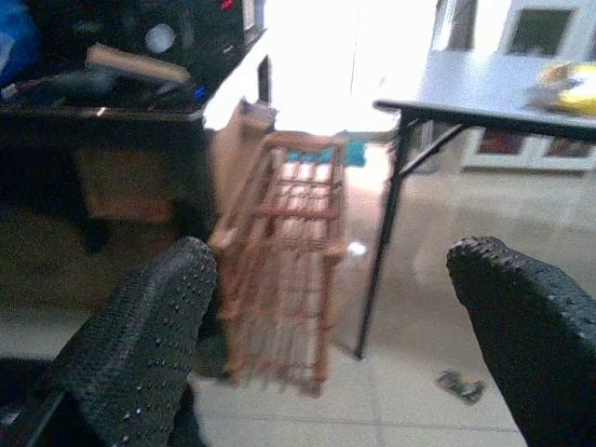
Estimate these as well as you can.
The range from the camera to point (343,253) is 65.3 cm.
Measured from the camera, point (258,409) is 85.5 cm away.
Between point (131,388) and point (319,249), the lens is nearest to point (131,388).
